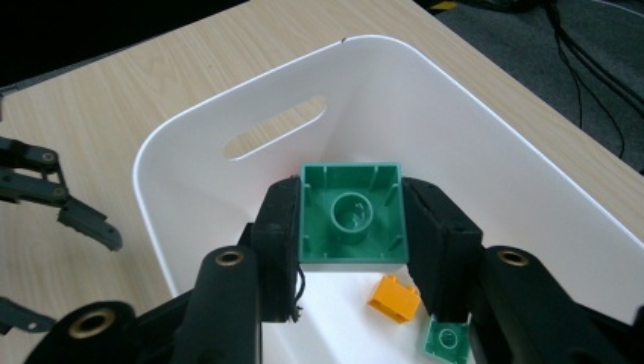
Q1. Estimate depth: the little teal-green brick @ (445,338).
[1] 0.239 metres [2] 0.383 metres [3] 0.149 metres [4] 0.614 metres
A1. 1

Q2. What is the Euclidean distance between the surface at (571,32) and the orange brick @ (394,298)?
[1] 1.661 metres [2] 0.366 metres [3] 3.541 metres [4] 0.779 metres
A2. 1

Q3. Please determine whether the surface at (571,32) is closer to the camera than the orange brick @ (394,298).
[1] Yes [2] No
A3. 2

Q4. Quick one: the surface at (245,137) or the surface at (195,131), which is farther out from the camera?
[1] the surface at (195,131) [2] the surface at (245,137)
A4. 2

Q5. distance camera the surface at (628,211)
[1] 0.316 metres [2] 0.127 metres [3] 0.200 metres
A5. 1

